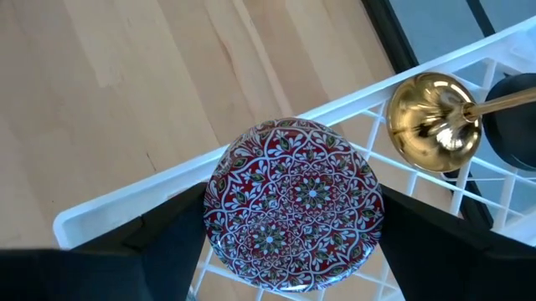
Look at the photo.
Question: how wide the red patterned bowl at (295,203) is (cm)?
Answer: 5.7 centimeters

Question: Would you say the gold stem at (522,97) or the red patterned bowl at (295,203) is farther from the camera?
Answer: The gold stem

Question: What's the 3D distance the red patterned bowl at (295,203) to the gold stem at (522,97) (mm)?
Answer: 131 millimeters

